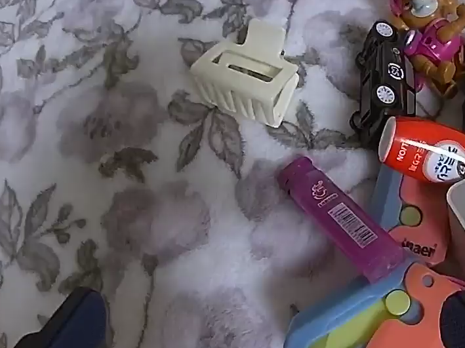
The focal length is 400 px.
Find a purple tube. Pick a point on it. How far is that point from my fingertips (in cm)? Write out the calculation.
Where the fingertips would meet: at (268, 276), depth ≈ 13.1 cm
Purple tube: at (344, 221), depth ≈ 17.0 cm
Ahead = object depth - fingertip depth = 17.0 - 13.1 = 3.9 cm
Right of the fingertips ≈ 3.3 cm
Down from the fingertips ≈ -1.4 cm
Straight-line distance = √(ahead² + right² + down²) = √(3.9² + 3.3² + (-1.4)²) = 5.3 cm
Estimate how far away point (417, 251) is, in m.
0.17
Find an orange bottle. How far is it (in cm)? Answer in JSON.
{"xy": [427, 150], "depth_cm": 16.6}
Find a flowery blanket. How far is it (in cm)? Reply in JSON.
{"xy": [16, 144], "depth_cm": 23.7}
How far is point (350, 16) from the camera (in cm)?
25.2
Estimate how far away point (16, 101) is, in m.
0.25
